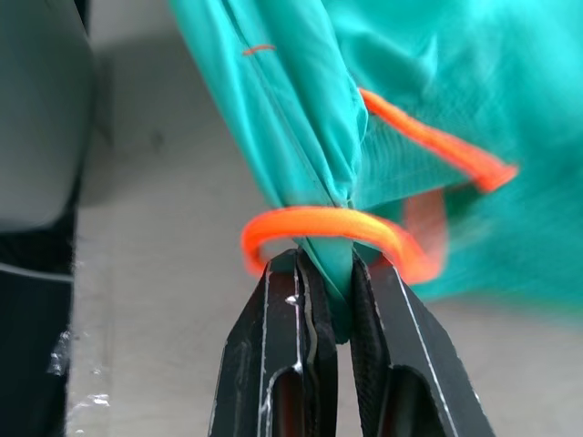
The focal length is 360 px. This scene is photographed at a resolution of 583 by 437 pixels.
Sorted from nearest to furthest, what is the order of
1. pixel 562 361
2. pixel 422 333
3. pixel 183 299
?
pixel 422 333
pixel 562 361
pixel 183 299

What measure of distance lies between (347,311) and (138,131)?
0.655 ft

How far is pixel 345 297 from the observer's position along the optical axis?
0.079 metres

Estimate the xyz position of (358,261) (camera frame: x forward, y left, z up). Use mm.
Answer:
(79, -15, -10)

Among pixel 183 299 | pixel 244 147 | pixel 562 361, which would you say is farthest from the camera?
pixel 183 299

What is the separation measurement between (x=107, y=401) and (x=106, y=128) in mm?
163

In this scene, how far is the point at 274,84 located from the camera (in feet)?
0.287

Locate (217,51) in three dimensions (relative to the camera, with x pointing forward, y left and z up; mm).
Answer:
(87, 18, 41)

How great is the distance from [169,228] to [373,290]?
0.160m

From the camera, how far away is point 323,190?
3.11 inches

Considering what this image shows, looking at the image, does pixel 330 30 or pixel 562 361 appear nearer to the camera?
pixel 330 30

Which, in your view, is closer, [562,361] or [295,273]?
[295,273]

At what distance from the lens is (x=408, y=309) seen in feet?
0.222

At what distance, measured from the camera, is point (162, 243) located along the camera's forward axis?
20.2 centimetres

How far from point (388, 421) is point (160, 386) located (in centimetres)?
14.9

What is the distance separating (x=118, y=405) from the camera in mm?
177

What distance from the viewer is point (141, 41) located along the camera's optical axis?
0.249 m

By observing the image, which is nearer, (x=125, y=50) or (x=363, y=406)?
(x=363, y=406)

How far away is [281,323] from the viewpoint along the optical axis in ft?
0.215

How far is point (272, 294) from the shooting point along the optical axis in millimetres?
71

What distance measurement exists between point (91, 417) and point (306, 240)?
0.568ft

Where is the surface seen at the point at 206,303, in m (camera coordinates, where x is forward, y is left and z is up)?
(0.188, 0.045, -0.046)

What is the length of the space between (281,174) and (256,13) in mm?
45
